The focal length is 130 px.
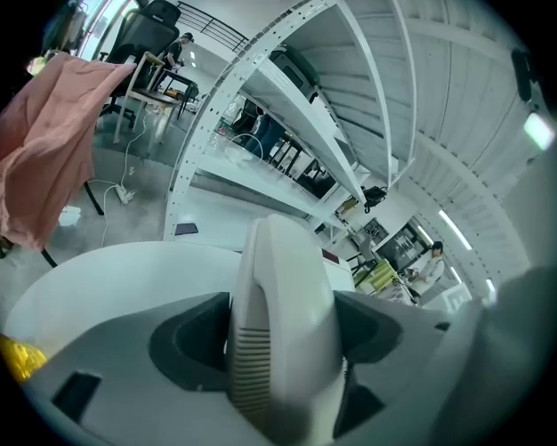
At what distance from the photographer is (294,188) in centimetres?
111.6

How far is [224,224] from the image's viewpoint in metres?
0.94

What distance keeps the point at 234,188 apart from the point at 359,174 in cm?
178.3

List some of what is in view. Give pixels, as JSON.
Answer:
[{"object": "cream handset", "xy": [277, 264]}]

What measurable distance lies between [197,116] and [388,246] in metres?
7.30

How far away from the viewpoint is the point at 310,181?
2698mm

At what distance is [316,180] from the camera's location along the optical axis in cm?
266.5

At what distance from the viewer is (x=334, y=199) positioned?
79.93 inches

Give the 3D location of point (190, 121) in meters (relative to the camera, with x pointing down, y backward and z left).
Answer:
(-2.196, -2.187, 1.881)

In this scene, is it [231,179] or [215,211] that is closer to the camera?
[231,179]

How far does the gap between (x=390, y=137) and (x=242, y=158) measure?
1064 millimetres

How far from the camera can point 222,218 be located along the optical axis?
0.97 meters

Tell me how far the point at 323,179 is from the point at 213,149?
2510mm

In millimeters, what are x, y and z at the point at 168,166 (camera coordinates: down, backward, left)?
(-426, -804, 825)

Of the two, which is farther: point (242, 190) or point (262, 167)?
point (242, 190)

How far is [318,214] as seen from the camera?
110.8 cm

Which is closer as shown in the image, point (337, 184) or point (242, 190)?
point (242, 190)

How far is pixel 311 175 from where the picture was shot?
270.3 cm
